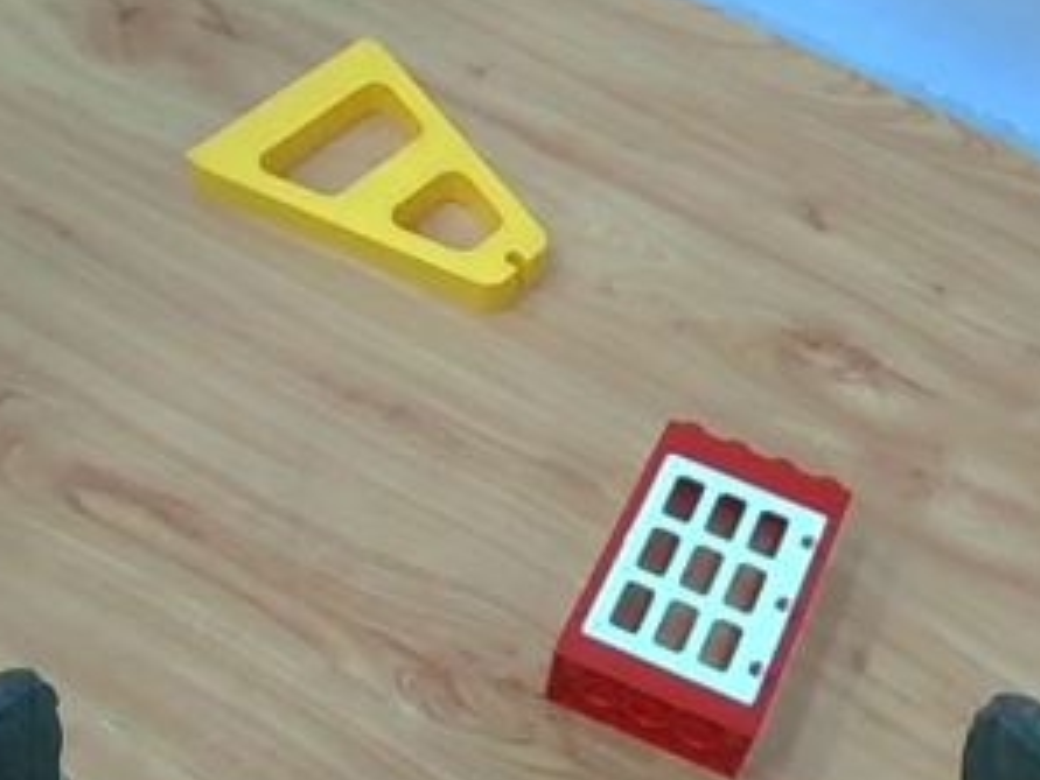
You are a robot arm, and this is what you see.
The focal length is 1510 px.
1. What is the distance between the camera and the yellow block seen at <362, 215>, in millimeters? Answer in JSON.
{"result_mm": 545}
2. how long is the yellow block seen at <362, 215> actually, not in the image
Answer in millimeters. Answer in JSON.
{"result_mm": 116}
